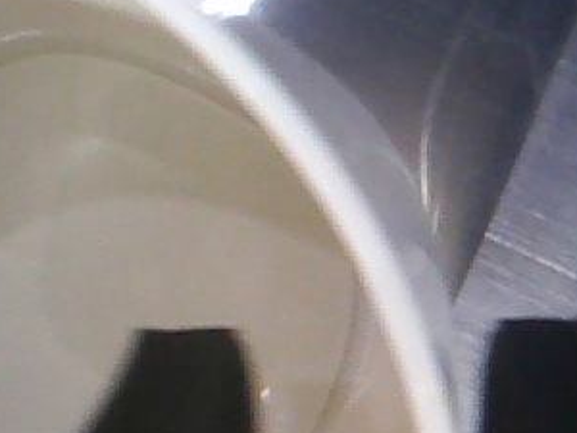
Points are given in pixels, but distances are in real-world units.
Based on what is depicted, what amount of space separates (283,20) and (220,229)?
0.142 ft

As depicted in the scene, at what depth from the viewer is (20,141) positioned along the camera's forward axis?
0.196 meters

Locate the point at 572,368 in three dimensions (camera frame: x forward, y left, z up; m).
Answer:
(0.096, -0.029, -0.015)

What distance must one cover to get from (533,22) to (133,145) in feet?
0.269

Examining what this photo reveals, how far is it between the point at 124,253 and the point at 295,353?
0.040 metres

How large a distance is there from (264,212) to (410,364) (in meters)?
0.042

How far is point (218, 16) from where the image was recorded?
183 millimetres

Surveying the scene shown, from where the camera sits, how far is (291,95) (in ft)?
0.583

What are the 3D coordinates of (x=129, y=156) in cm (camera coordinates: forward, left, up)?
(19.2, 3.1, 1.2)

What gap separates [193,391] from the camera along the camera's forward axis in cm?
9.5

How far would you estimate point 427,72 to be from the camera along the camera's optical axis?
0.179 metres

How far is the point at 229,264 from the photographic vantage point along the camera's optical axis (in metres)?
0.191

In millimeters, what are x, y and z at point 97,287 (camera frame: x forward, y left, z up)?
(196, 38, -14)

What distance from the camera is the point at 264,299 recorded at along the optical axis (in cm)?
19.0

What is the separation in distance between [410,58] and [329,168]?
0.027 metres

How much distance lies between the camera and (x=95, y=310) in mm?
197

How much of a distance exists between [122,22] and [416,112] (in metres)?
0.060

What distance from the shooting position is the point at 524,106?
178mm
